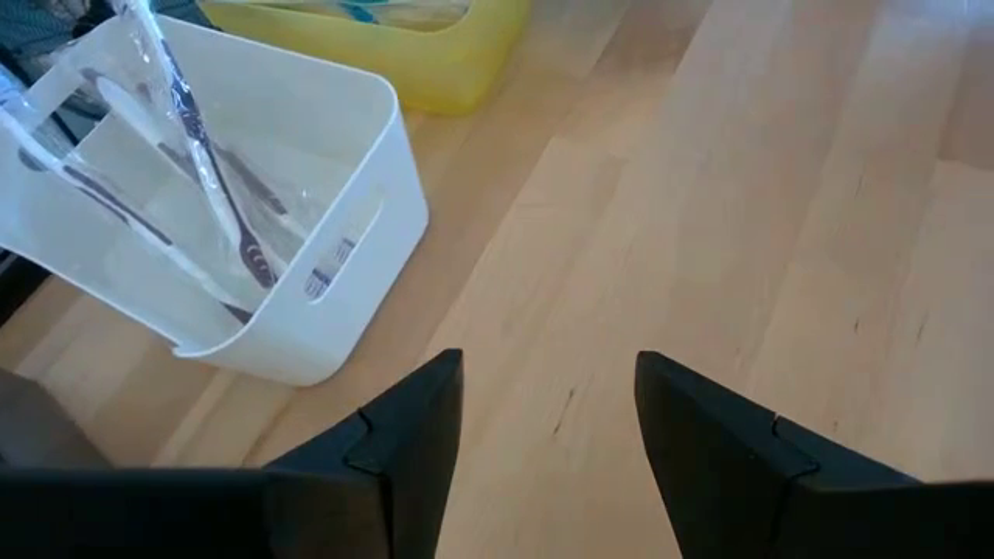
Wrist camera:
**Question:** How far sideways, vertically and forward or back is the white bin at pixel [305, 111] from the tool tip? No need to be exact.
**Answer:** In gripper coordinates, the offset from the fingertips to the white bin is 4 in left, 2 in up and 7 in forward.

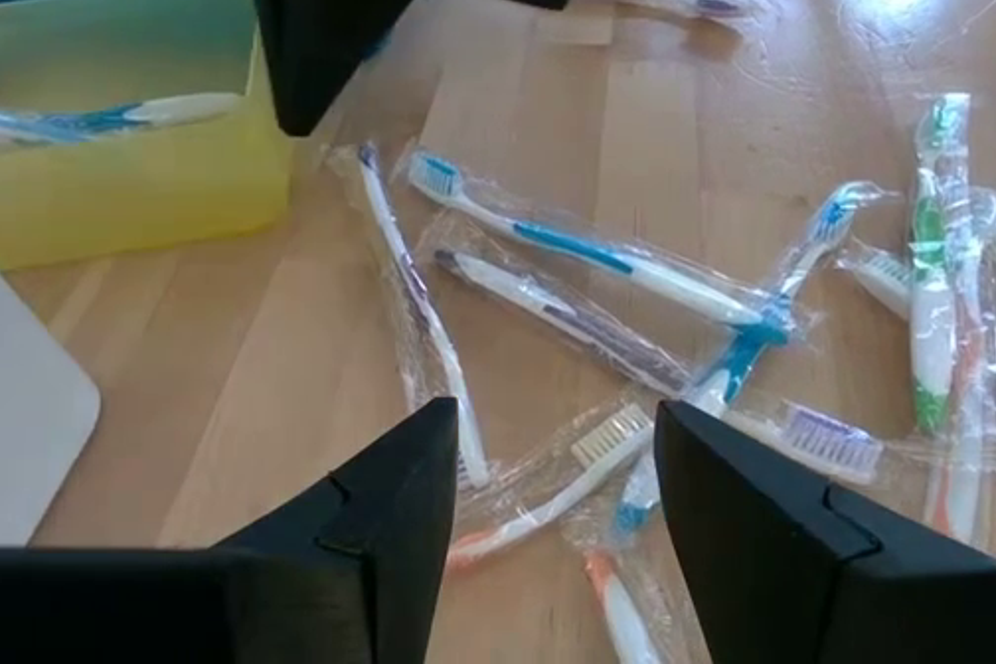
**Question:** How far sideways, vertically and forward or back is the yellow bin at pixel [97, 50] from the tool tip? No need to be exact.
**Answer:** In gripper coordinates, the offset from the fingertips to the yellow bin is 9 in left, 3 in up and 10 in forward.

